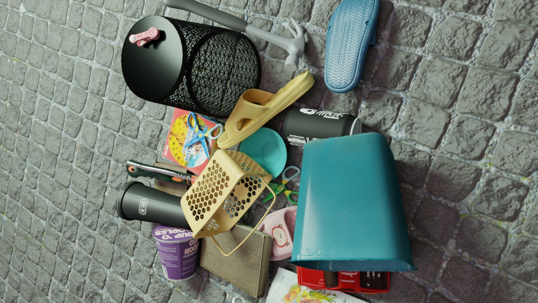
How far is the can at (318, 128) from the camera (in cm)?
79.6
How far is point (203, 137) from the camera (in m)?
0.931
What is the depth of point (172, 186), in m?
1.025
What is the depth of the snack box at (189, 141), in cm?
98.4
